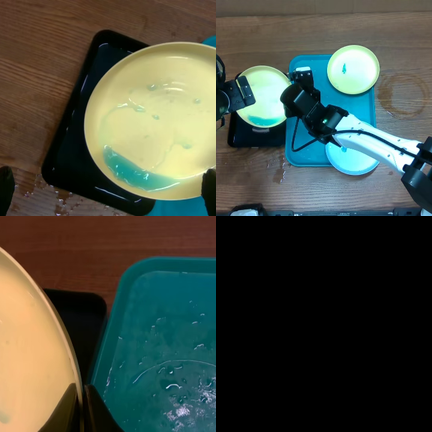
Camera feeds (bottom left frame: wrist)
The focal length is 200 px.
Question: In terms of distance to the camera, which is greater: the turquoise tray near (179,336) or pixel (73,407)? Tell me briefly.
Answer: Looks like the turquoise tray near (179,336).

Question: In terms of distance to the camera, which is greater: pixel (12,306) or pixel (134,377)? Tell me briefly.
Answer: Looks like pixel (134,377).

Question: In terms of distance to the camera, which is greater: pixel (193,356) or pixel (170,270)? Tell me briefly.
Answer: Looks like pixel (170,270).

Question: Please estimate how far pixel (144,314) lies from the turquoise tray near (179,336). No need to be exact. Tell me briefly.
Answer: It's about 5 cm.

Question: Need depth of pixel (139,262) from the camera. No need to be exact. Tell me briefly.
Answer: It's roughly 29 cm from the lens.

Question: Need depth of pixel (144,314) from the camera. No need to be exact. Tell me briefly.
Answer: Roughly 27 cm from the viewpoint.

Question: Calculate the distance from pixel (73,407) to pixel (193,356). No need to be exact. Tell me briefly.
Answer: About 20 cm, straight-line.

